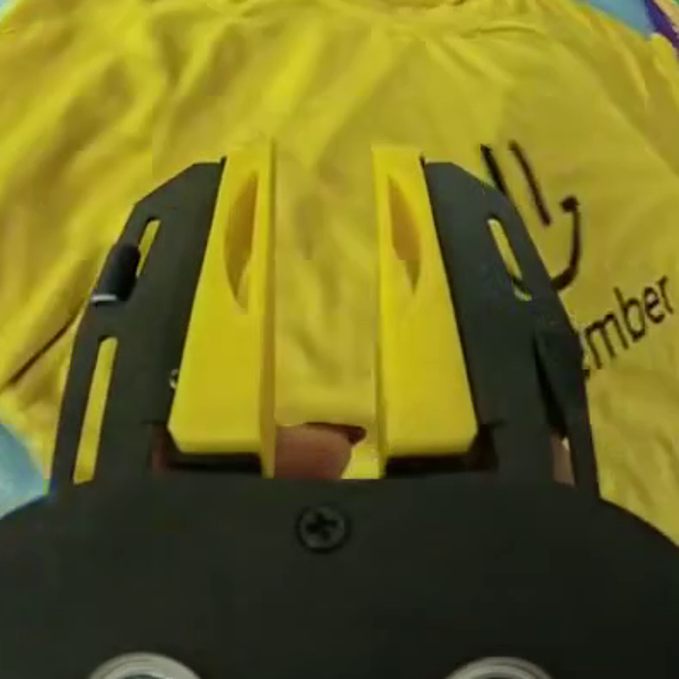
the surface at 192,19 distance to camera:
27 centimeters
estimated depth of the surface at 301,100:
30 centimeters
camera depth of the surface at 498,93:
38 centimeters
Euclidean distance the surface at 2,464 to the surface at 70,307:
9 centimeters
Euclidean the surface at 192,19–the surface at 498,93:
27 centimeters
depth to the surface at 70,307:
23 centimeters
